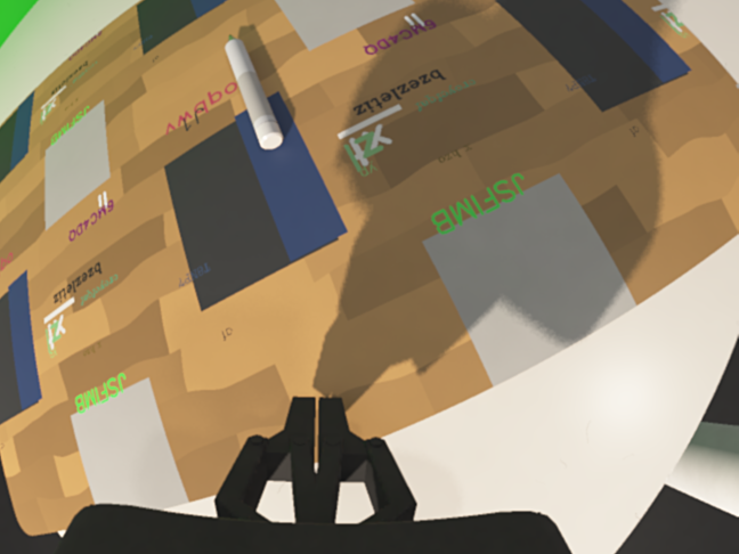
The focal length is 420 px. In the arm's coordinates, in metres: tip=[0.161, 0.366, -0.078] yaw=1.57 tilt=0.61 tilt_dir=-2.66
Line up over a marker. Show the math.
Marker: pixel (253, 95)
Going straight down, the gripper lands at: (323, 409)
Gap right in the image ~ -0.042 m
Gap up in the image ~ 0.167 m
Image right, in the arm's axes = (cos(yaw), sin(yaw)) = (cos(1.57), sin(1.57)) = (0.001, 1.000)
Image up, in the arm's axes = (-sin(yaw), cos(yaw)) = (-1.000, 0.001)
Move = gap right * image right + gap up * image up = -0.042 * (0.001, 1.000) + 0.167 * (-1.000, 0.001) = (-0.167, -0.042) m
New position = tip + move = (0.161, 0.366) + (-0.167, -0.042) = (-0.006, 0.324) m
Distance to move = sqrt((-0.167)**2 + (-0.042)**2) = 0.172 m
Lined up before moving (within 0.02 m)? 0.172 >= 0.02, so no
